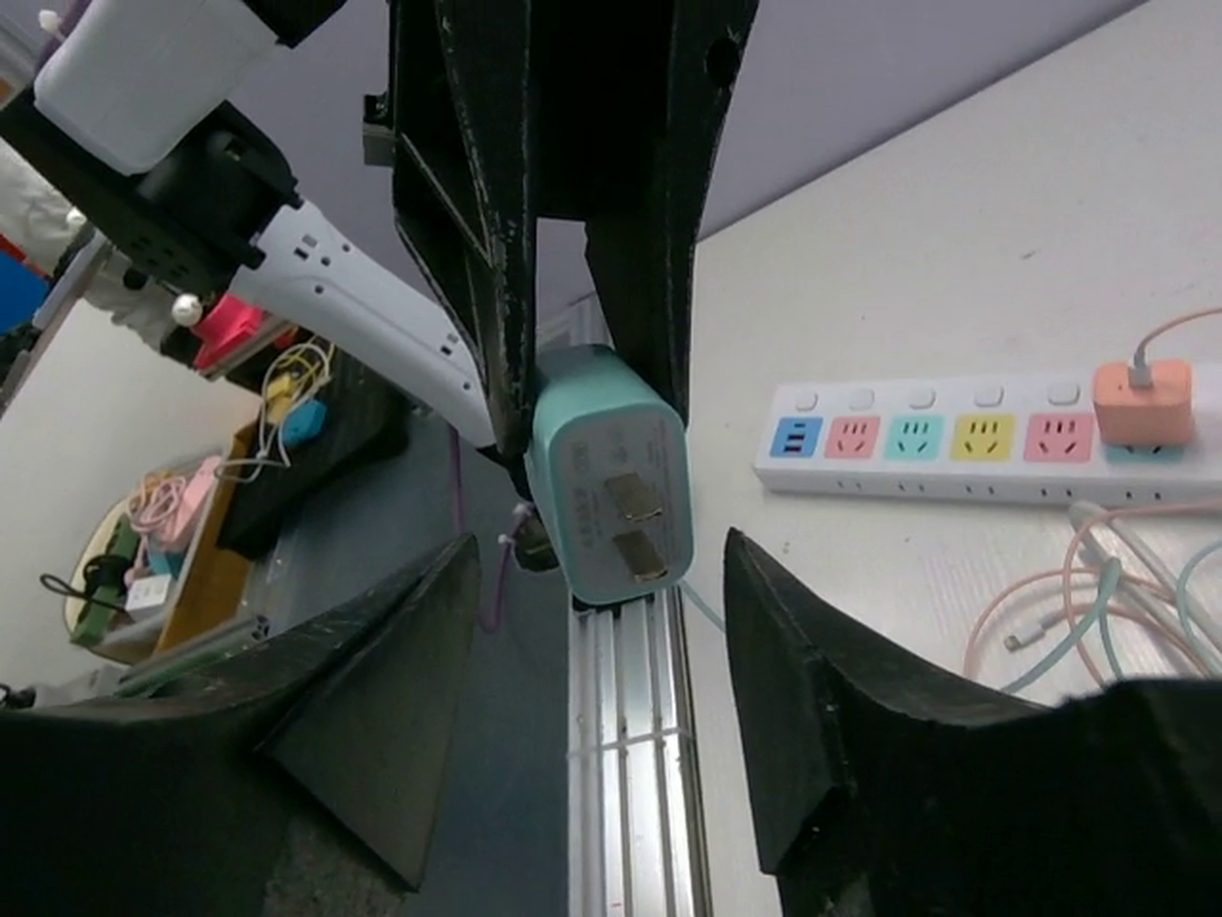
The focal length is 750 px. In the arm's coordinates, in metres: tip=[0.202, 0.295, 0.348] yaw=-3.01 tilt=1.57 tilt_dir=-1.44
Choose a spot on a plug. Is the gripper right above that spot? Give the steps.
Plug: pixel (608, 444)
Spot straight below the gripper: (599, 547)
Error right in the image ~ 0.013 m
Error up in the image ~ 0.008 m
Image right, in the arm's axes = (cos(yaw), sin(yaw)) = (cos(-3.01), sin(-3.01)) = (-0.991, -0.131)
Image up, in the arm's axes = (-sin(yaw), cos(yaw)) = (0.131, -0.991)
Move = error right * image right + error up * image up = 0.013 * (-0.991, -0.131) + 0.008 * (0.131, -0.991) = (-0.012, -0.010) m
Target = tip + move = (0.202, 0.295) + (-0.012, -0.010) = (0.190, 0.285) m
Length of the move = sqrt((-0.012)**2 + (-0.010)**2) = 0.016 m
Lined up (within 0.02 m)? 0.016 < 0.02, so yes
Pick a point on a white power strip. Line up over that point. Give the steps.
White power strip: pixel (986, 438)
Spot straight below the gripper: (599, 547)
Error right in the image ~ 0.068 m
Error up in the image ~ 0.220 m
Image right, in the arm's axes = (cos(yaw), sin(yaw)) = (cos(-3.01), sin(-3.01)) = (-0.991, -0.131)
Image up, in the arm's axes = (-sin(yaw), cos(yaw)) = (0.131, -0.991)
Move = error right * image right + error up * image up = 0.068 * (-0.991, -0.131) + 0.220 * (0.131, -0.991) = (-0.039, -0.227) m
Target = tip + move = (0.202, 0.295) + (-0.039, -0.227) = (0.163, 0.068) m
Length of the move = sqrt((-0.039)**2 + (-0.227)**2) = 0.230 m
Lined up already (within 0.02 m)? 0.230 >= 0.02, so no
